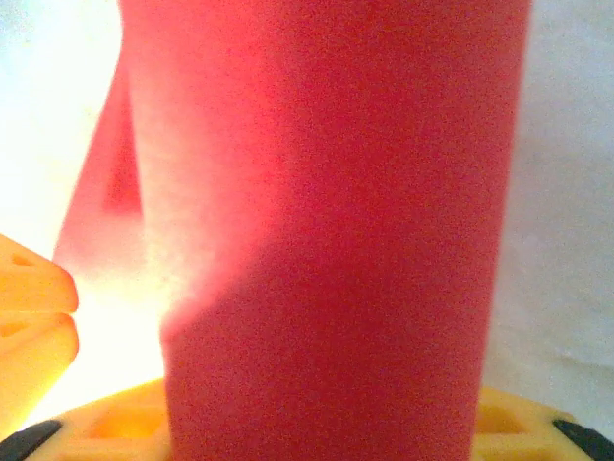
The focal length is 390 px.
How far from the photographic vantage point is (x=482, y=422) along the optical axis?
0.233 ft

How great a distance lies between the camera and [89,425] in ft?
0.205

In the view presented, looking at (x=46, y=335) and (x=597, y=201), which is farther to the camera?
(x=46, y=335)

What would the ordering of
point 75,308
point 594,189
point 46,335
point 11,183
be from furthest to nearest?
point 11,183 > point 75,308 > point 46,335 > point 594,189

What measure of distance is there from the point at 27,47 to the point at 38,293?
0.255ft

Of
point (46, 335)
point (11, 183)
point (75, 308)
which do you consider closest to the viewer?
point (46, 335)

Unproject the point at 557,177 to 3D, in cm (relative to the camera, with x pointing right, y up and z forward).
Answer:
(4.9, 1.0, 7.5)

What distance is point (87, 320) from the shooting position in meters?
0.148

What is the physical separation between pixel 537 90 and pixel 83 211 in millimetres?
136

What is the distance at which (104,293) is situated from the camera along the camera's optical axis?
13.9 cm

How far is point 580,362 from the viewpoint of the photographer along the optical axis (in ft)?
0.269

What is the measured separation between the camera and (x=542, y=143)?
0.243 feet

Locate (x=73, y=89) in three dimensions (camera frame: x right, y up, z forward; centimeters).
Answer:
(-7.3, 4.4, 11.9)

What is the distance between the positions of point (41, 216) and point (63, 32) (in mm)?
66

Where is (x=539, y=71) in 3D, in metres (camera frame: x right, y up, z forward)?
(0.043, 0.029, 0.071)

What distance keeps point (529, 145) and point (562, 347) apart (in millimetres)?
44

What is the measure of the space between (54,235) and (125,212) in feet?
0.134

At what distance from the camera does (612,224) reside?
7.3 cm

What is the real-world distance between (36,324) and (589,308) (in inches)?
5.03

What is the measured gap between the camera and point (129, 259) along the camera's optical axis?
0.424ft

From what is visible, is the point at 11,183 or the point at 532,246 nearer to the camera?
the point at 532,246

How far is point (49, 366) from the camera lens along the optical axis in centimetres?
9.7
